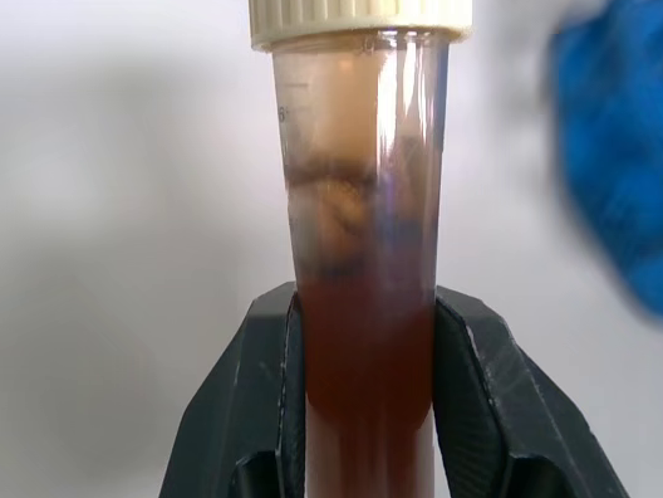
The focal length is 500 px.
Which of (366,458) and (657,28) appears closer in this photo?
(366,458)

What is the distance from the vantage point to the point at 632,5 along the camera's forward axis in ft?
0.561

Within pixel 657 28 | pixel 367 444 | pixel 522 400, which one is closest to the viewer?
pixel 522 400

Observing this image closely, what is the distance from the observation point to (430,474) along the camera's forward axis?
0.306ft

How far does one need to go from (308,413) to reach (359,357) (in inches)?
0.64

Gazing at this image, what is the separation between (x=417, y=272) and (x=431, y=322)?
1.0 centimetres

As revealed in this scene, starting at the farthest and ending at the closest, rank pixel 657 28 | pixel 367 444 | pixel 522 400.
1. pixel 657 28
2. pixel 367 444
3. pixel 522 400

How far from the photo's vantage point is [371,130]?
7.1cm

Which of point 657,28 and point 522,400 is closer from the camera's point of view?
point 522,400

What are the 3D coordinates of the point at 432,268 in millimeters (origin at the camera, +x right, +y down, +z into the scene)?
(17, 3, 81)

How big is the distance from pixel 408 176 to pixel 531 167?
134 millimetres

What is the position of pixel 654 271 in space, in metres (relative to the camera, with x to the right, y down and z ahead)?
(0.114, 0.008, 0.175)

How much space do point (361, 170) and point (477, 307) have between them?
0.029 metres

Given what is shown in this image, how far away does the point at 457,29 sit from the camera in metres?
0.072

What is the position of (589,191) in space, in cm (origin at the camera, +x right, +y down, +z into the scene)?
(9.2, -2.0, 17.8)

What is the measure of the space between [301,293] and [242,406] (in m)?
0.025

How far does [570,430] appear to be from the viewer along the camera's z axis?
0.199 ft

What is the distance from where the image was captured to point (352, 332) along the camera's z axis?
0.078 meters

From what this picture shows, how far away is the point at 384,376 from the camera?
0.262 ft

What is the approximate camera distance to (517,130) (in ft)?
0.632

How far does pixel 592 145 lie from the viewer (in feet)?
0.571

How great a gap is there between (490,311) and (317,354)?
2.9cm
